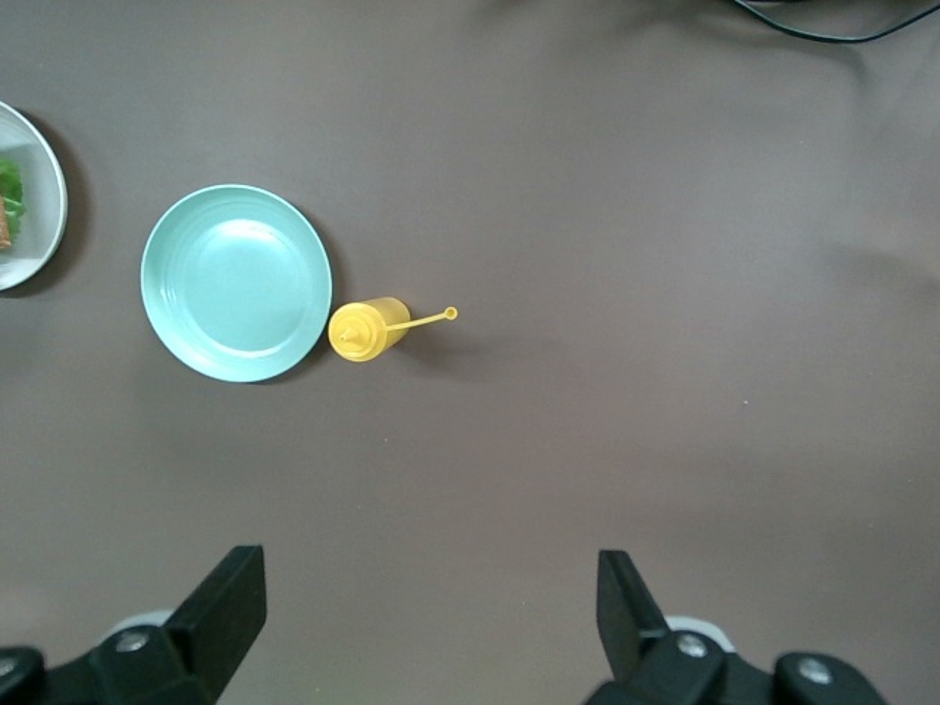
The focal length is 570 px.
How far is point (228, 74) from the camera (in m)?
0.57
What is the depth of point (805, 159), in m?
0.56
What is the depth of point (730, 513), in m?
0.61
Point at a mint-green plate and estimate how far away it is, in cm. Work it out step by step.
Location: (237, 282)
Endpoints: (236, 185), (236, 381)
Apparent size = 381 − 185 = 196 px
Actual size ≈ 19.8 cm
Distance from the camera = focal length × actual size ÷ apparent size = 570 × 19.8 ÷ 196 = 57.6 cm
